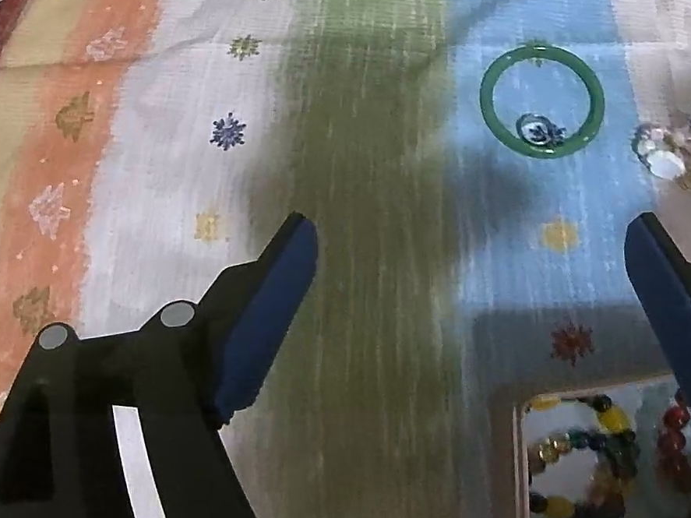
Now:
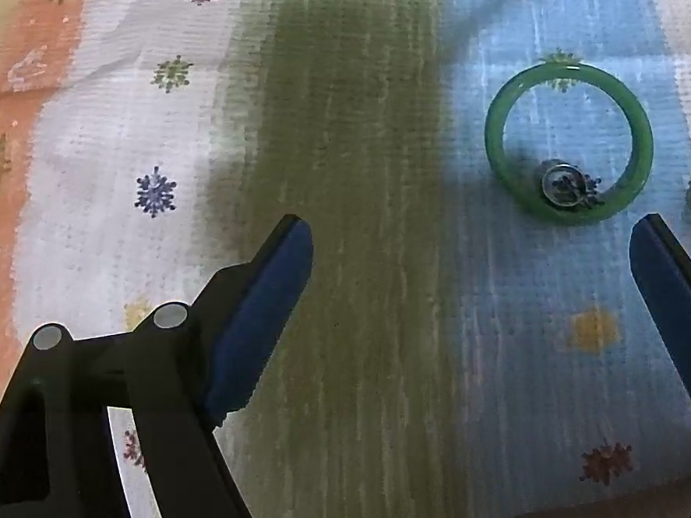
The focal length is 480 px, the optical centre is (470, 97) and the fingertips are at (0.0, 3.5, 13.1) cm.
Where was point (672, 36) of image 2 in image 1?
[624, 29]
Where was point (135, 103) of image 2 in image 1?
[213, 67]
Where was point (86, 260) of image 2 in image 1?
[165, 182]
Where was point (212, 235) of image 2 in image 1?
[275, 159]
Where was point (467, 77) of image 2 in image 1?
[467, 54]
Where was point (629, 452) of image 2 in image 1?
[590, 335]
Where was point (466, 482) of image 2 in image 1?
[461, 351]
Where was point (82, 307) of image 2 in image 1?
[155, 220]
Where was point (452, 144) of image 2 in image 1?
[455, 100]
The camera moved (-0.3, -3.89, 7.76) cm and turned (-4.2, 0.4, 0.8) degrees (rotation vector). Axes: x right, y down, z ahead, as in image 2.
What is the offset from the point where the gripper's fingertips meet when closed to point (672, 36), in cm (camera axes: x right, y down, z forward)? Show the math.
Match in image 1: (624, 29)
Lens distortion: too large to triangulate
Depth by eye ≈ 23.2 cm
Right of the camera ≈ 10.5 cm
Down from the camera ≈ -3.2 cm
Offset = (right, down, depth) − fingertips = (10.5, -3.2, 23.2) − (0.0, 3.5, 13.1) = (10.5, -6.7, 10.1) cm
Would the fingertips close on that exact spot? no
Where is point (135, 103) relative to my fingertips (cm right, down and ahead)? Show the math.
Match in image 1: (213, 67)
Lens distortion: too large to triangulate
Depth by eye ≈ 19.3 cm
Right of the camera ≈ -16.4 cm
Down from the camera ≈ 0.3 cm
Offset = (right, down, depth) − fingertips = (-16.4, 0.3, 19.3) − (0.0, 3.5, 13.1) = (-16.4, -3.2, 6.2) cm
Would the fingertips close on that exact spot? no
